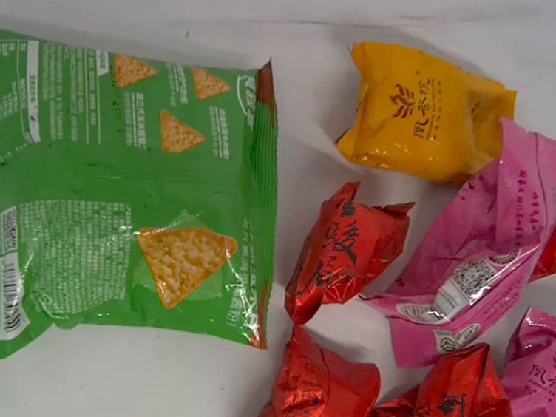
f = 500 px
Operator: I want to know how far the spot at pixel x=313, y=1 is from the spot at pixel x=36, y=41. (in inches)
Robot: 5.9 in
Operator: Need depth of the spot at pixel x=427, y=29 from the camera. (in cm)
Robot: 31.9 cm
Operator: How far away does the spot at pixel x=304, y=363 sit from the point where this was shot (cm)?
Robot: 23.6 cm
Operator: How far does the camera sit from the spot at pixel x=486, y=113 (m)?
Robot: 0.303 m
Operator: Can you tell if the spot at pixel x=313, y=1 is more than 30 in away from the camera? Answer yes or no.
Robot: No
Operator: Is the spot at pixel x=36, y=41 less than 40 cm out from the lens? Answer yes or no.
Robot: Yes
